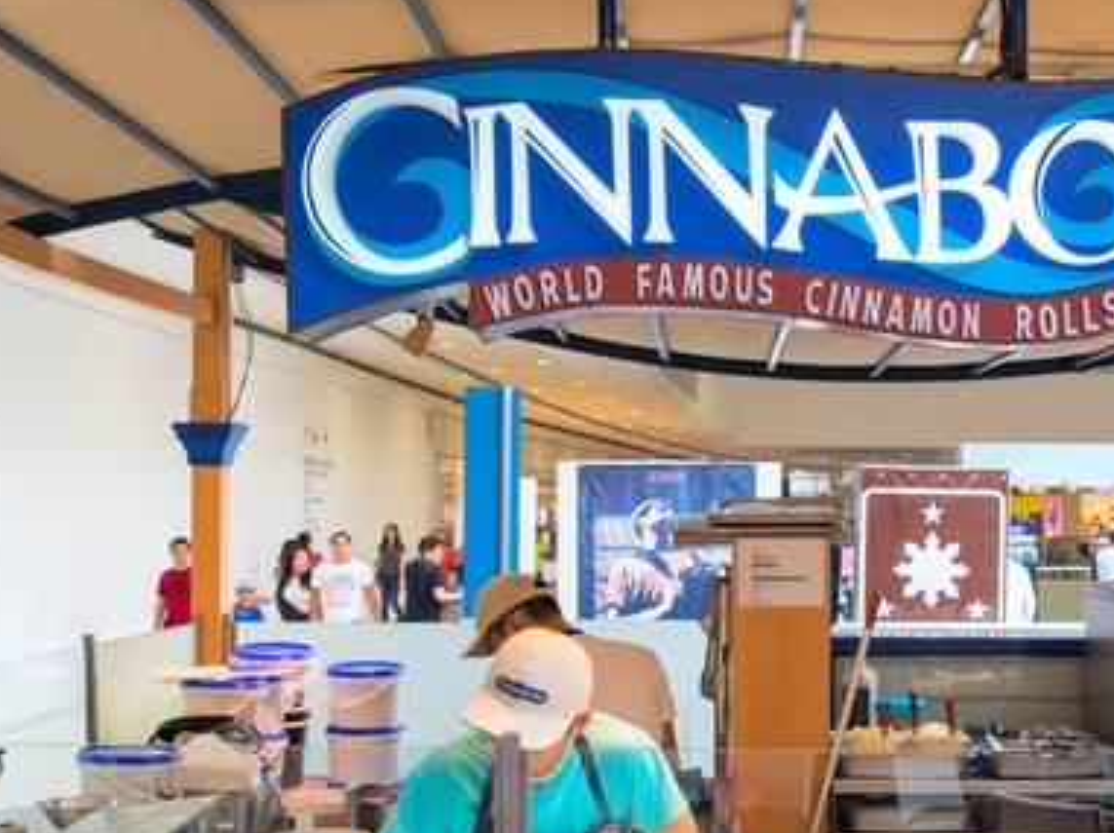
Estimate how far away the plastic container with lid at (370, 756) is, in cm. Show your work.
Opposite edges: (326, 756), (402, 756)
True span ≈ 21.0 cm
Apparent span = 402 - 326 = 76 px
Focal length ≈ 1980 px
Depth = focal length · true span / apparent span = 1980 · 21.0 / 76 = 547.1 cm
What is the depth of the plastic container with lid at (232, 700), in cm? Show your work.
Opposite edges: (179, 694), (285, 703)
True span ≈ 35.4 cm
Apparent span = √((285 - 179)² + (703 - 694)²) = 106 px
Depth = focal length · true span / apparent span = 1980 · 35.4 / 106 = 661.2 cm
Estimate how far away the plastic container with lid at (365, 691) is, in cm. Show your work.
Opposite edges: (326, 695), (402, 695)
True span ≈ 29.3 cm
Apparent span = 402 - 326 = 76 px
Depth = focal length · true span / apparent span = 1980 · 29.3 / 76 = 763.3 cm
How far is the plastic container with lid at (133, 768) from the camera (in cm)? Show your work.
Opposite edges: (77, 766), (179, 764)
True span ≈ 23.0 cm
Apparent span = √((179 - 77)² + (766 - 764)²) = 102 px
Depth = focal length · true span / apparent span = 1980 · 23.0 / 102 = 446.5 cm
